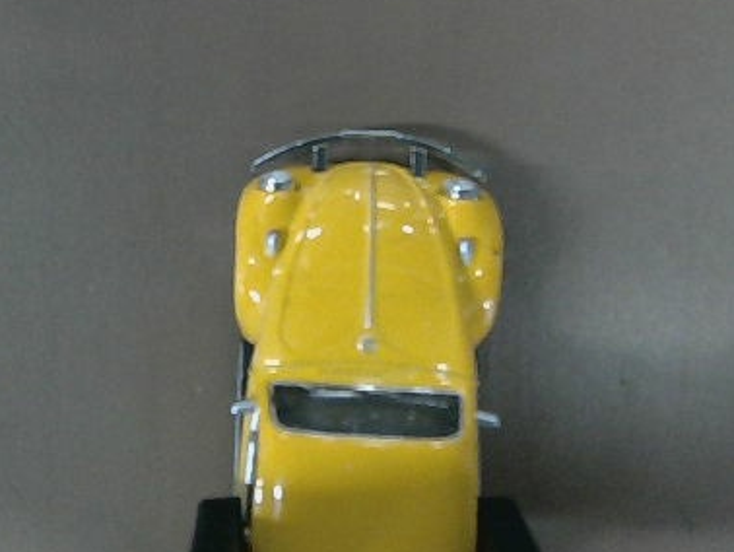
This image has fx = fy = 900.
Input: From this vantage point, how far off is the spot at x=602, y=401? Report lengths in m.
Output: About 0.188 m
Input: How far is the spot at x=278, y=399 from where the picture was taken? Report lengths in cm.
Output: About 14.1 cm
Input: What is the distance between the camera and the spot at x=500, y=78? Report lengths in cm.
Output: About 18.0 cm
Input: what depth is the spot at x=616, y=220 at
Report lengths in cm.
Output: About 18.4 cm
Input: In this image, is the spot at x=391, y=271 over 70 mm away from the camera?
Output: Yes
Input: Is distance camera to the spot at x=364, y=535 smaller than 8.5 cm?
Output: No
